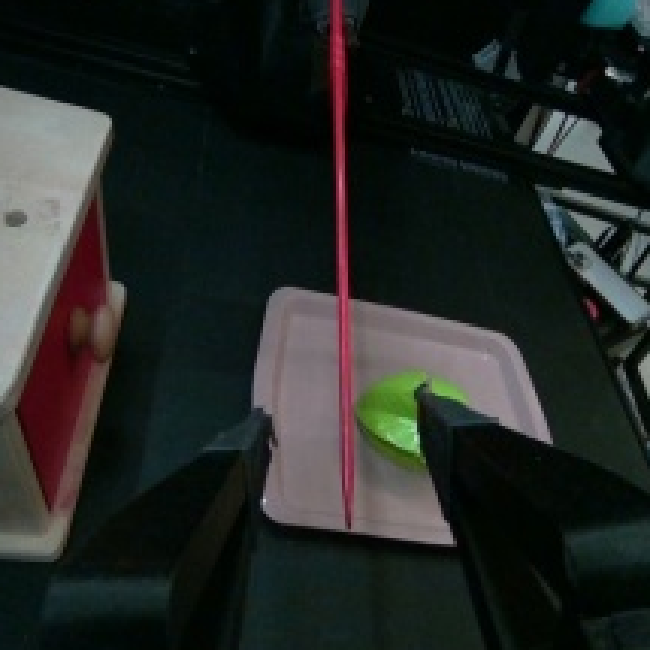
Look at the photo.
- estimated depth of the spot at pixel x=294, y=421: 13.0 in
- the spot at pixel x=476, y=270 / the spot at pixel x=315, y=204 distance: 6.7 in
- more distant: the spot at pixel x=61, y=497 or the spot at pixel x=315, y=204: the spot at pixel x=315, y=204
- depth at the spot at pixel x=258, y=10: 19.8 in
- greater camera distance (the spot at pixel x=122, y=409, the spot at pixel x=358, y=240): the spot at pixel x=358, y=240
- estimated depth of the spot at pixel x=476, y=270: 19.0 in
- the spot at pixel x=358, y=240 / the spot at pixel x=122, y=409 distance: 9.7 in
- d(the spot at pixel x=294, y=421, the spot at pixel x=258, y=10): 13.7 in
